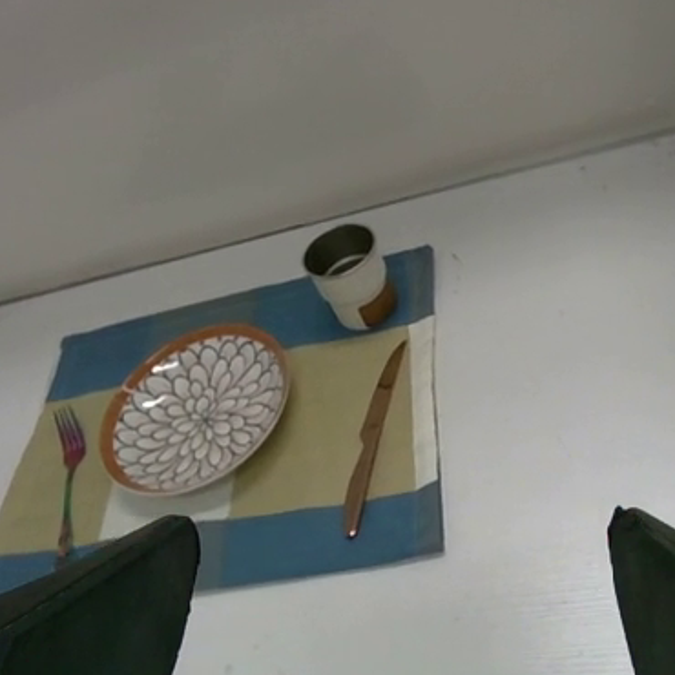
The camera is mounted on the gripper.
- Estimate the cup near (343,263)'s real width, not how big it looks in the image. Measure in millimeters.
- It's about 68 millimeters across.
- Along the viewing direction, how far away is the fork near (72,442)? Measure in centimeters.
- Around 76.9 centimeters.
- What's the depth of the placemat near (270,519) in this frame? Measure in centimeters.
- 63.9 centimeters or so.
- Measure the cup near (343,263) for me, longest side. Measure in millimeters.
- I'd say 106 millimeters.
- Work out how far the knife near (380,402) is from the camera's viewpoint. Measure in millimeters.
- I'd say 678 millimeters.
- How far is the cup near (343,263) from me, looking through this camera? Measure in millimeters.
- I'd say 742 millimeters.
